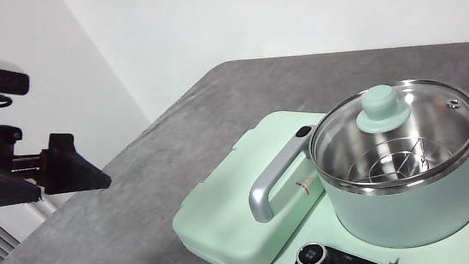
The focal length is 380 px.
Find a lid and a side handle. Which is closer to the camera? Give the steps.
Lid: pixel (397, 136), depth ~ 35.6 cm
Side handle: pixel (259, 203), depth ~ 43.1 cm
Compare the depths: 35.6 < 43.1
Answer: lid
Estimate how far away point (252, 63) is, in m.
1.03
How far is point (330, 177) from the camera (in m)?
0.37
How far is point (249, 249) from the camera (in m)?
0.43
